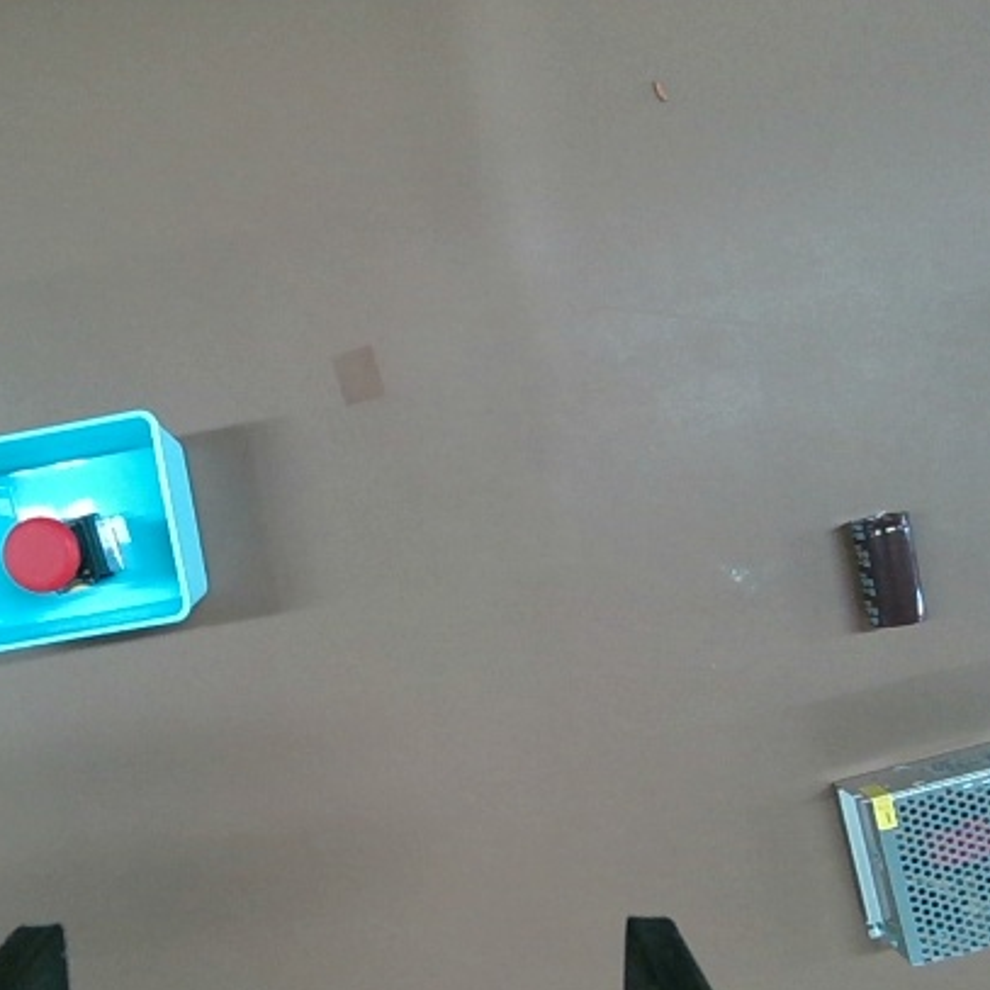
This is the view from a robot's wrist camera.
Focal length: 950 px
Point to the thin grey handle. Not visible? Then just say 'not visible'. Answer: not visible
